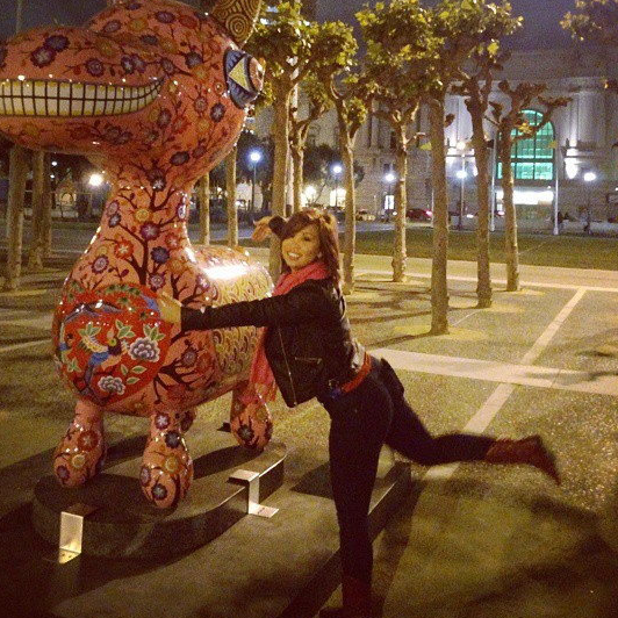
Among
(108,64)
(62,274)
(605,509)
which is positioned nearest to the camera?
(108,64)

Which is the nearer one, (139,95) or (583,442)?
(139,95)

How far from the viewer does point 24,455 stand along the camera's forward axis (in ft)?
16.5

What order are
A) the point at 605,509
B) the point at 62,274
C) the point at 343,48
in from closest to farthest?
the point at 605,509
the point at 343,48
the point at 62,274

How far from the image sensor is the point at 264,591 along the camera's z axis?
309cm

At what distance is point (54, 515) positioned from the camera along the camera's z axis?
3.41 metres

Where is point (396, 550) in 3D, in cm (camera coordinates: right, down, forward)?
(43, 118, 383)

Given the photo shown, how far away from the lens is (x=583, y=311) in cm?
1282

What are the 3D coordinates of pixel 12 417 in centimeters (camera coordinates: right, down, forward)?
(-228, 84, 596)

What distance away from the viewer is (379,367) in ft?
10.7

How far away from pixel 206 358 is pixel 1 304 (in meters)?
9.40

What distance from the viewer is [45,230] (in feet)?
61.2

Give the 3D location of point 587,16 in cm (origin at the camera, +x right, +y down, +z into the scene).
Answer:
(400, -421, 1125)

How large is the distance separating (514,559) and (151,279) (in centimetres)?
218

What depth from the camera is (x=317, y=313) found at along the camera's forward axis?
9.59ft

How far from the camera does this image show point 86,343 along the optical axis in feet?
10.8

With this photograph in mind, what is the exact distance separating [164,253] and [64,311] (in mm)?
505

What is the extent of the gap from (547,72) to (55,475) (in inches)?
2922

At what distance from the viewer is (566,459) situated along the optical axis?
17.5 feet

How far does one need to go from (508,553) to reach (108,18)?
10.3ft

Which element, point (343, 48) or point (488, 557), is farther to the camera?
point (343, 48)

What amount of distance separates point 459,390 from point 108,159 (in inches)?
183

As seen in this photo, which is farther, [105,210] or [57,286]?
[57,286]
